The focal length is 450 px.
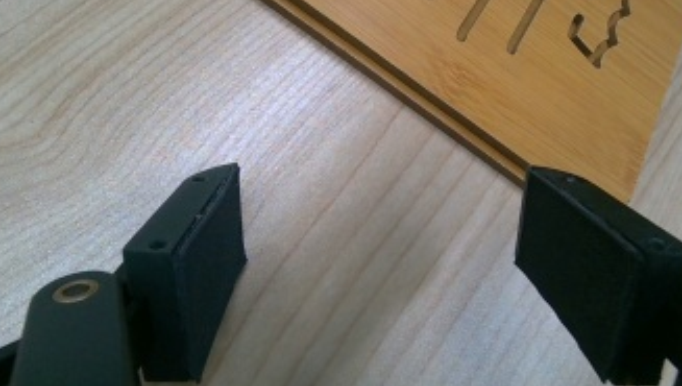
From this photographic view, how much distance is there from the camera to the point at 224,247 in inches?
3.22

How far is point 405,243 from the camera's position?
118mm

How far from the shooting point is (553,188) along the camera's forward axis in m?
0.083

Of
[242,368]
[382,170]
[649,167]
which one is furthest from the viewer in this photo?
[649,167]

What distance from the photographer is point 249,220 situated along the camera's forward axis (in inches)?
4.31

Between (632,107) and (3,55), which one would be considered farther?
(632,107)

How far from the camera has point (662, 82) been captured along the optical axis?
0.148 meters

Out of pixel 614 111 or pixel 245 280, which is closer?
pixel 245 280

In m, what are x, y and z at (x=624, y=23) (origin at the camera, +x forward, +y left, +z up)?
(0.151, -0.097, 0.058)

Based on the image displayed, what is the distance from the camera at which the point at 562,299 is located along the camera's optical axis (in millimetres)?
81

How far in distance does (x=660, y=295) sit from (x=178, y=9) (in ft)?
0.401

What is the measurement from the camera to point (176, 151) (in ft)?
0.358

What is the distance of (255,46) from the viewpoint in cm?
12.2

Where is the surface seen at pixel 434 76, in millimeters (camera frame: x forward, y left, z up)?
(125, -26, 33)

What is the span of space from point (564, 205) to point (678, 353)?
1.06 inches

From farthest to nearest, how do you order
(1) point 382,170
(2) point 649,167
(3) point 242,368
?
1. (2) point 649,167
2. (1) point 382,170
3. (3) point 242,368

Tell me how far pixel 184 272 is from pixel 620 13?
16.6 cm

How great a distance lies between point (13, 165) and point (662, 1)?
0.684 feet

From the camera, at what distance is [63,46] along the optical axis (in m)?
0.109

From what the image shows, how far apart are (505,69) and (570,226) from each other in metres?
0.069

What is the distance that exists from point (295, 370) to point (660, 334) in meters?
0.070

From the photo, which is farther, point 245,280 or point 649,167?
point 649,167

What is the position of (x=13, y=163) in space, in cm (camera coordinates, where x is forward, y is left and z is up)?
(9.9, 7.2, 0.6)
